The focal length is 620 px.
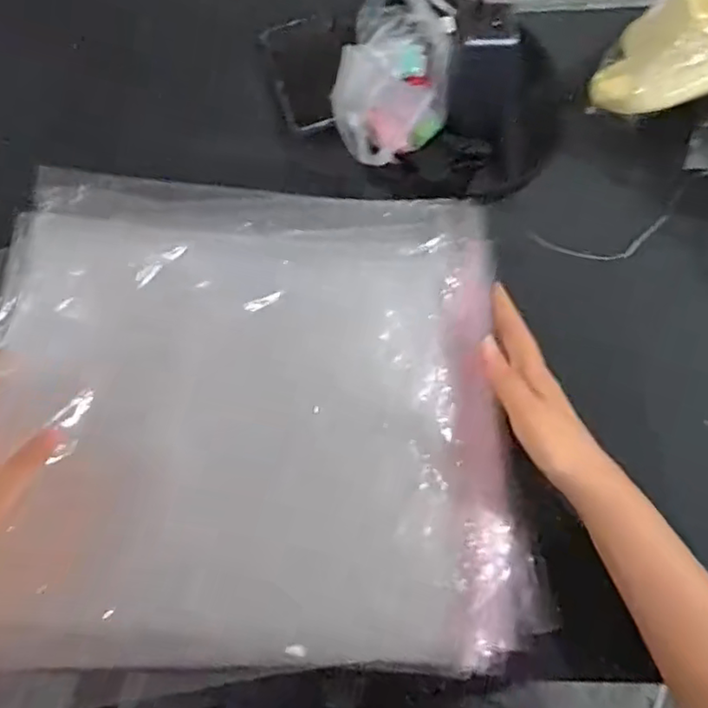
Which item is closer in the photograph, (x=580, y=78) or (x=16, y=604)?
(x=16, y=604)

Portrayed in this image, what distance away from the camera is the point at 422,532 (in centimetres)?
44.3

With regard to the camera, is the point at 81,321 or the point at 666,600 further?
the point at 81,321

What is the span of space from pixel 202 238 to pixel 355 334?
0.159 metres

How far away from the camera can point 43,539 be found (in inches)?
17.12

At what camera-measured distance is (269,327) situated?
0.513 metres

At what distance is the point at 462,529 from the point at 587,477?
0.091 m

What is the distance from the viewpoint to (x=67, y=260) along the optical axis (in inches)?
20.07

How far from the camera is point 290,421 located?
47.8 centimetres

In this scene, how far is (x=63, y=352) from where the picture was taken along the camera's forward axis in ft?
1.579

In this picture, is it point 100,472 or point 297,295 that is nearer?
point 100,472

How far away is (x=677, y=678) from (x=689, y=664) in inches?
0.51

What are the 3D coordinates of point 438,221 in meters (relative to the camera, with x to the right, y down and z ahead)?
(0.076, -0.119, 0.538)

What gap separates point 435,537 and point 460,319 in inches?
6.64

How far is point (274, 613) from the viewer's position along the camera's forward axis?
42.8 cm

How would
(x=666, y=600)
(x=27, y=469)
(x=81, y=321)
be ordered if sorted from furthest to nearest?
(x=81, y=321) > (x=27, y=469) > (x=666, y=600)

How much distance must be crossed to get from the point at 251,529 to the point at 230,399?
3.76 inches

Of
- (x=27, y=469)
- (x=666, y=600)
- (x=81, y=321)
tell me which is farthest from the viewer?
(x=81, y=321)

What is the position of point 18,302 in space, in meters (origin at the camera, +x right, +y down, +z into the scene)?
(-0.258, -0.042, 0.493)

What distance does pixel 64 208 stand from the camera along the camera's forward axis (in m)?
0.513

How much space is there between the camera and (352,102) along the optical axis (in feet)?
1.868

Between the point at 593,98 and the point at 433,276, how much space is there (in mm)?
292

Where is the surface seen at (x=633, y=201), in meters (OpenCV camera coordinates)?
(0.280, -0.153, 0.590)
